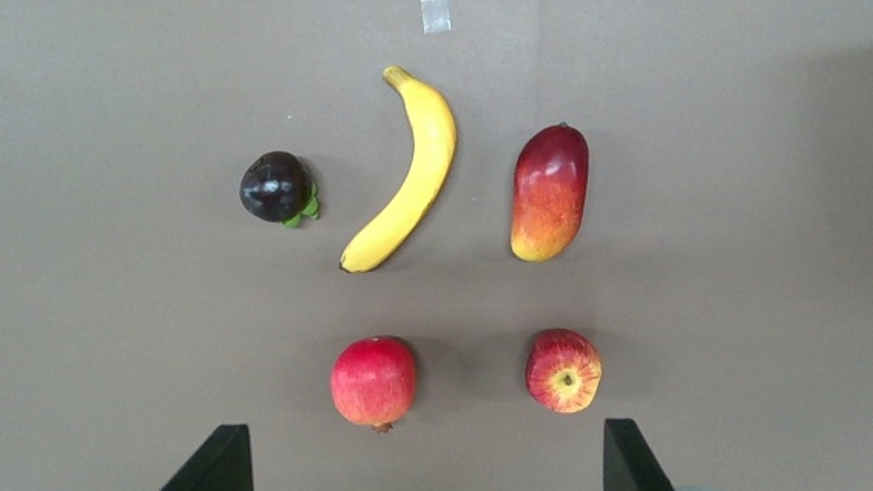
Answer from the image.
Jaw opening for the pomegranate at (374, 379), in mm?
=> Approximately 72 millimetres
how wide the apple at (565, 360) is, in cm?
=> Approximately 6.5 centimetres
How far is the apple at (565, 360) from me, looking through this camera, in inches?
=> Approximately 20.4 inches
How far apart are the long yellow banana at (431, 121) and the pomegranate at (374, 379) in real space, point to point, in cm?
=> Approximately 22.9 centimetres
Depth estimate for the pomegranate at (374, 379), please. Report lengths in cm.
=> Approximately 51.9 centimetres
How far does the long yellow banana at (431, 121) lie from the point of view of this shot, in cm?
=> Approximately 51.5 centimetres
